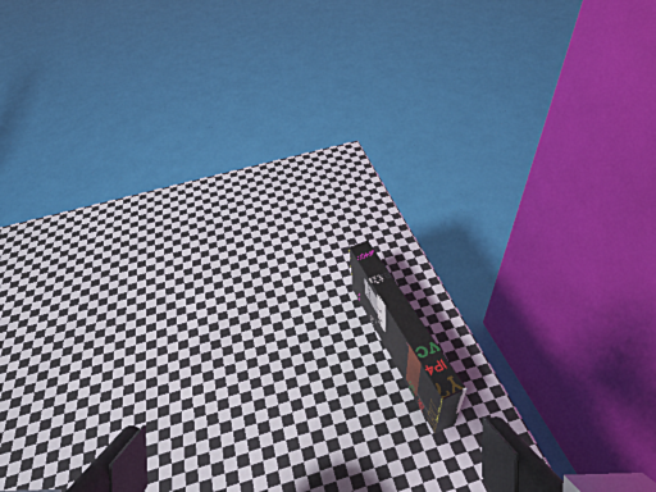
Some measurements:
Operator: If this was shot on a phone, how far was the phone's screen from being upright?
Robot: Around 47°
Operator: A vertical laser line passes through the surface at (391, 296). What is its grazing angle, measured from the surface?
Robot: Around 89°
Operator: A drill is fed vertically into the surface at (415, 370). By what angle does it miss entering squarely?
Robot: Around 90°
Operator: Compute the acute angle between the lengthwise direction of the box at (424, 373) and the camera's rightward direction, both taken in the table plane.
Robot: Around 68°
